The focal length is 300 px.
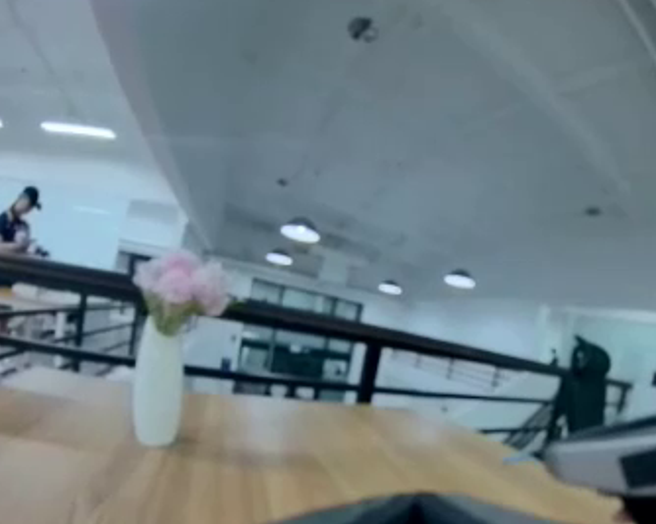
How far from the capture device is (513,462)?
0.46 m

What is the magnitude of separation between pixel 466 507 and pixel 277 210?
5850 millimetres

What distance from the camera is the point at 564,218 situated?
11.759ft

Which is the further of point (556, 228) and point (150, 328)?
point (556, 228)

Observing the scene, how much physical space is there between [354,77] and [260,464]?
3321 mm

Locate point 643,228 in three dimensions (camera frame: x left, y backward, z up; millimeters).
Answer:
(-4262, -2782, 833)

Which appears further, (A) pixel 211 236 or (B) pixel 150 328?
(A) pixel 211 236

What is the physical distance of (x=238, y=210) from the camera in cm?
597.8

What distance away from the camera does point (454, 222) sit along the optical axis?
4.70 meters

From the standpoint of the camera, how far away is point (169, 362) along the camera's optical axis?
0.43 metres

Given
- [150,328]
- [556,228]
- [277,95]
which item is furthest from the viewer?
[556,228]

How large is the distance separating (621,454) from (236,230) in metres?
6.52

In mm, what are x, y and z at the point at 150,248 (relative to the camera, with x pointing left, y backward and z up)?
(2759, -4645, 316)

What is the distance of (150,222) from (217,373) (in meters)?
4.72

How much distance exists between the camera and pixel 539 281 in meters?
4.43

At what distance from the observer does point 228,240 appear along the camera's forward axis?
6.25 meters

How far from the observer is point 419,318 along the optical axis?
6.28 metres

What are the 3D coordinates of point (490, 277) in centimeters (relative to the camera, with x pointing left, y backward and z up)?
(-304.7, -511.8, -18.1)

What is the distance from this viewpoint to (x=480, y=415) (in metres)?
2.84

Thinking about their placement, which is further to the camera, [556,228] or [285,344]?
[285,344]

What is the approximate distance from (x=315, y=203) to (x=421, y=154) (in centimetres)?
211.9

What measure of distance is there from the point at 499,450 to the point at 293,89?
11.830ft

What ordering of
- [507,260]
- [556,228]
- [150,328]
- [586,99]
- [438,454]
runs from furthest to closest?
[507,260]
[556,228]
[586,99]
[438,454]
[150,328]
